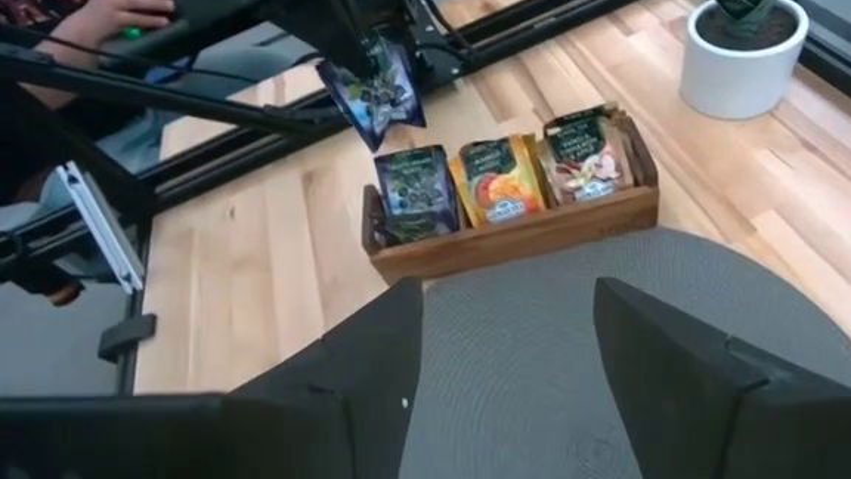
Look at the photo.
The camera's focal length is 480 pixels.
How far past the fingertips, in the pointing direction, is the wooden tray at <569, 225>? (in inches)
The wooden tray at <569, 225> is 10.7 inches ahead.
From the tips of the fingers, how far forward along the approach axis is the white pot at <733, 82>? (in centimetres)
34.3 centimetres or so.
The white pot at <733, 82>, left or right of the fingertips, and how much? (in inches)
From here, 8.8 inches to the right.
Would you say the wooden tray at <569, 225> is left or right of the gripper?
I'd say right.
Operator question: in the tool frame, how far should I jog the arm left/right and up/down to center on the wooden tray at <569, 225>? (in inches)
You'd move 2.8 inches to the right and 3.6 inches down.
